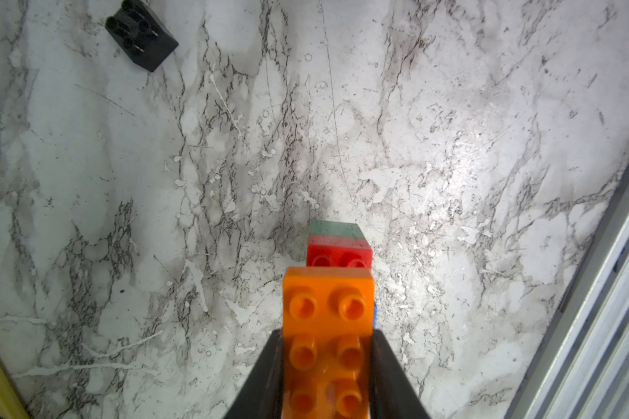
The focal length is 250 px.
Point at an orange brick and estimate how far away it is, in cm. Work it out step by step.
Location: (327, 312)
Edges: (284, 342), (370, 344)
Apparent size = sqrt((370 - 284)^2 + (344 - 342)^2) = 86 px
Physical size ≈ 2.7 cm
Distance = focal length * physical size / apparent size = 250 * 2.7 / 86 = 7.8 cm
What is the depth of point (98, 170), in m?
0.199
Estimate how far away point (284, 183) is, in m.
0.203
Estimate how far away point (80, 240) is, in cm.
20.6
